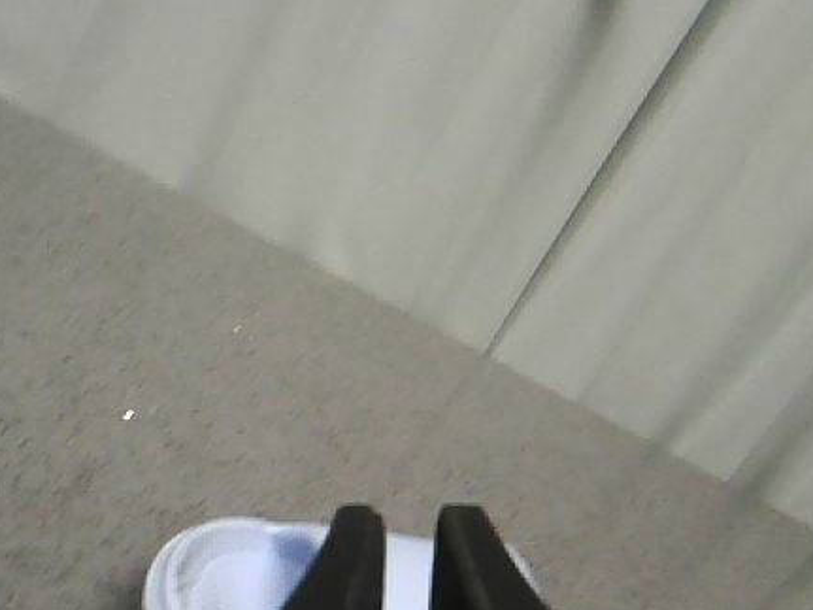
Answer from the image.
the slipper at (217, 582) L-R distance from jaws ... Left by 6.0 cm.
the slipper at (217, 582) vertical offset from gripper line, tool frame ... Down by 11.2 cm.
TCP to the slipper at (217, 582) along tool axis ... 14.9 cm.
